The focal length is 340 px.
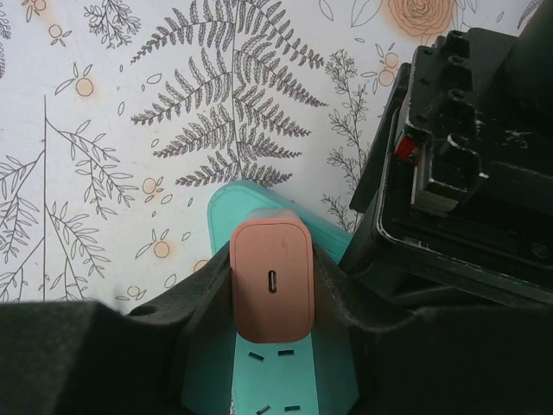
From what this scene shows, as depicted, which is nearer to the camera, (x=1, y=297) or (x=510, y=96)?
(x=510, y=96)

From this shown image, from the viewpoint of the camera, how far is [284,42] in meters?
0.182

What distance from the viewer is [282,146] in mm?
187

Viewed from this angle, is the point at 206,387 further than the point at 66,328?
Yes

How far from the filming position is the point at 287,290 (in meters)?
0.116

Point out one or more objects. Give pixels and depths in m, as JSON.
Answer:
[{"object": "salmon plug", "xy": [270, 277], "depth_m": 0.117}]

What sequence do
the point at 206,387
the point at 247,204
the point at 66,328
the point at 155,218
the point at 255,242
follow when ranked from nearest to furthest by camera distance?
the point at 66,328 < the point at 206,387 < the point at 255,242 < the point at 247,204 < the point at 155,218

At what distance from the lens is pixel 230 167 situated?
0.183 m

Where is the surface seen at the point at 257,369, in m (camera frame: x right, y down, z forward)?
(-0.010, 0.079, 0.163)

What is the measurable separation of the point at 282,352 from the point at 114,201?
0.370 ft

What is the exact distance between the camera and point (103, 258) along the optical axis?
17.5 centimetres

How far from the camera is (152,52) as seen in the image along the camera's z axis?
170 millimetres

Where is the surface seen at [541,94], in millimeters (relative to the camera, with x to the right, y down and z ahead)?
(64, -27, 82)

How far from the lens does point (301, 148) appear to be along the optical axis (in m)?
0.189

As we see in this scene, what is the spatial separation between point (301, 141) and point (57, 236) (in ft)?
0.444

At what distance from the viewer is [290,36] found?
182 mm

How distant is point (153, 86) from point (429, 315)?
0.171m

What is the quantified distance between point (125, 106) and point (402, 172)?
0.140 meters
